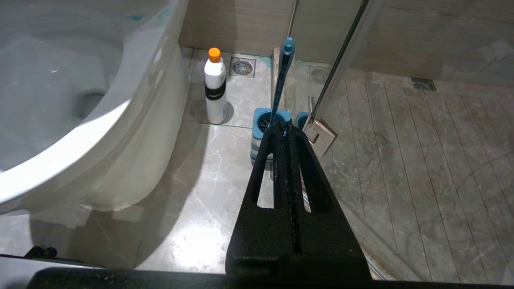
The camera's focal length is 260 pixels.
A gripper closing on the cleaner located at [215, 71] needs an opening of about 62 mm.
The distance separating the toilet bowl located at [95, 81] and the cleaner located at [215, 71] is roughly 292 mm.
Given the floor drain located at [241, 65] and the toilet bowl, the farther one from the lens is the floor drain.
